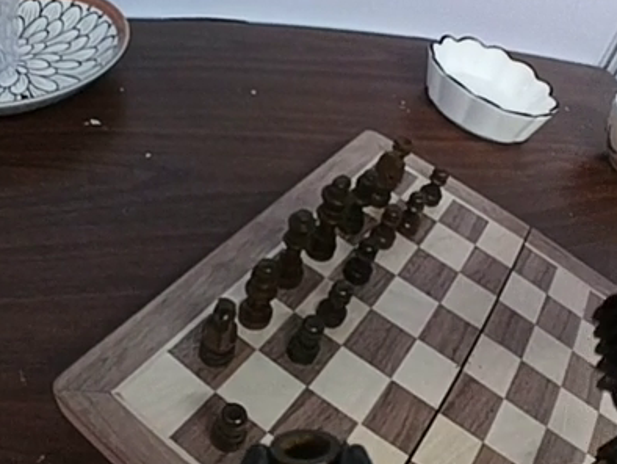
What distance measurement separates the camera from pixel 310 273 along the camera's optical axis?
28.7cm

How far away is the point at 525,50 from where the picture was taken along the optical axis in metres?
0.704

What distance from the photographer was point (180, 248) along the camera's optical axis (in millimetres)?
308

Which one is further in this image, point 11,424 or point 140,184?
point 140,184

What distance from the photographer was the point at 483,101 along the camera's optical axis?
434 mm

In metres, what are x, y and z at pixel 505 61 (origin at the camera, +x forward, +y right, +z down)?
(0.526, 0.215, -0.182)

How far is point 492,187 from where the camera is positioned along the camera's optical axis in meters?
0.425

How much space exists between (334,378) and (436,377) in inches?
2.13

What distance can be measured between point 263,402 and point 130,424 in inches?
2.37

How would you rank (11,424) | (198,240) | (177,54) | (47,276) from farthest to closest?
(177,54)
(198,240)
(47,276)
(11,424)

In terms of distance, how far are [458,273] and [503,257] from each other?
0.043m

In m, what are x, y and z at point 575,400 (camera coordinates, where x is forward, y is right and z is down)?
(0.266, 0.152, 0.098)

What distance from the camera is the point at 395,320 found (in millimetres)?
278

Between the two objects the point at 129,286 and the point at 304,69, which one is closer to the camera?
the point at 129,286

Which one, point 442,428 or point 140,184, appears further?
point 140,184

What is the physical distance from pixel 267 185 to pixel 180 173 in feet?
0.197

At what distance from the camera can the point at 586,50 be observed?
735 mm

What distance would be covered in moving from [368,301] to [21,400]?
0.614 ft

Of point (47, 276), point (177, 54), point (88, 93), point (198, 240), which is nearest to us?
point (47, 276)

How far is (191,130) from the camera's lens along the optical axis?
38.5 centimetres

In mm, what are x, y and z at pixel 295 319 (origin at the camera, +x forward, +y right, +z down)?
(266, -7, 44)

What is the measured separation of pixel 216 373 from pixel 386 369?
0.084m

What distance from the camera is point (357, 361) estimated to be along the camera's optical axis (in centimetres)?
25.6
